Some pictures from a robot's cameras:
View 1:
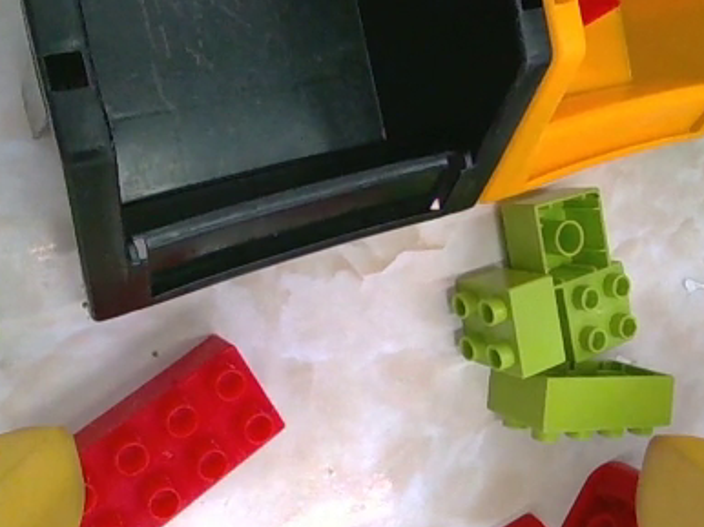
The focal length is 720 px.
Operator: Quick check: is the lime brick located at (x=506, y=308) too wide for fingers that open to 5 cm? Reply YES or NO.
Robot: NO
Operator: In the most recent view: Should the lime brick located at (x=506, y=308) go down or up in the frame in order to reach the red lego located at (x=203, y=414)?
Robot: down
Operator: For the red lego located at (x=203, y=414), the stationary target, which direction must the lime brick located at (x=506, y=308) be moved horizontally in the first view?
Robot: left
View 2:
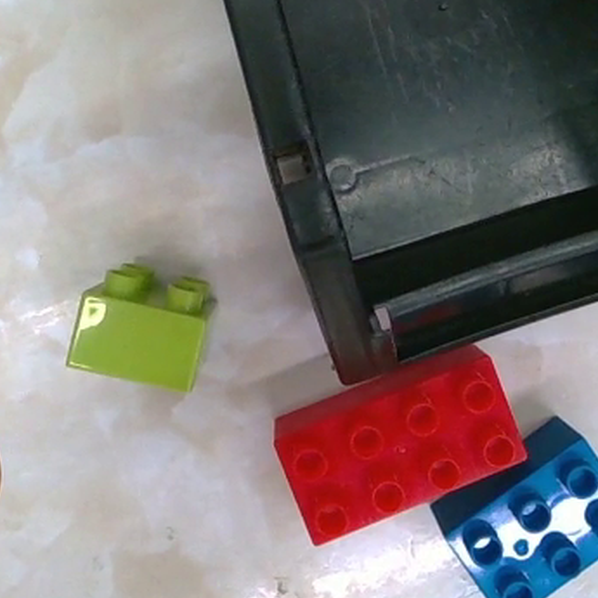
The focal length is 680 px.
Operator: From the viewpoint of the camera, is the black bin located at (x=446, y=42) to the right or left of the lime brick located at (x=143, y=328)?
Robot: right
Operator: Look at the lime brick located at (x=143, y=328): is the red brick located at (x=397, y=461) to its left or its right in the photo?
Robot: right
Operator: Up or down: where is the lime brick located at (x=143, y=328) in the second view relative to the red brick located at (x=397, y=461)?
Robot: up
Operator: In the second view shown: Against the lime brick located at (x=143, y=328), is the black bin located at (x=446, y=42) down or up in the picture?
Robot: up
